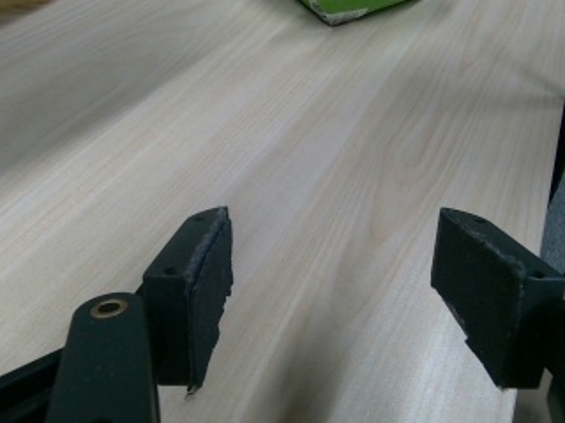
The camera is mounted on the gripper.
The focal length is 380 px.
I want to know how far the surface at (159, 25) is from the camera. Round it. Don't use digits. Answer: twenty-five centimetres
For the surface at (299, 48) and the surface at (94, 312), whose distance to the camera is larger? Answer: the surface at (299, 48)
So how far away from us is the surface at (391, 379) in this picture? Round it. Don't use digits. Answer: thirteen centimetres
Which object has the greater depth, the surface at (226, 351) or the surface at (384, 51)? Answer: the surface at (384, 51)
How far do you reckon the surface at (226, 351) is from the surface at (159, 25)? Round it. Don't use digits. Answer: twenty-one centimetres
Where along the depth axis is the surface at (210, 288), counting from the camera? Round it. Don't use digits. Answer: eight centimetres
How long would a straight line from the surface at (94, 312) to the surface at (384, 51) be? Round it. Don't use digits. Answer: twenty-four centimetres
